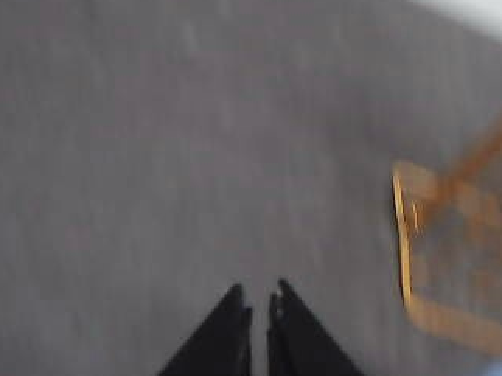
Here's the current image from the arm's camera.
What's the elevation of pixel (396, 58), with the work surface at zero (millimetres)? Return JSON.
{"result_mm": 0}
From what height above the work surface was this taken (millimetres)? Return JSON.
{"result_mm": 313}
